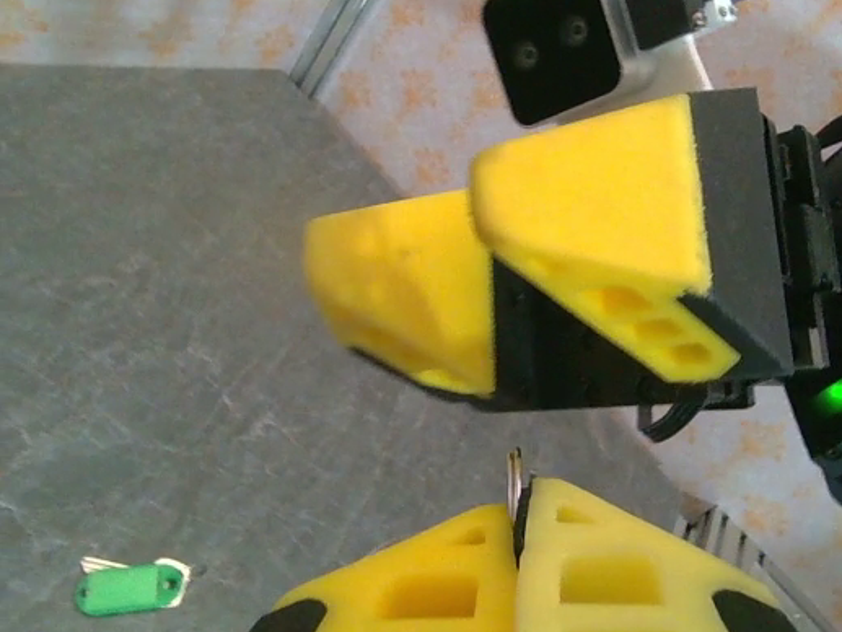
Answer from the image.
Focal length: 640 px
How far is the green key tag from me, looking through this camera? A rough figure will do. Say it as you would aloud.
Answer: Thirty-three centimetres.
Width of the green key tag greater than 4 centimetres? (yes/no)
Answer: No.
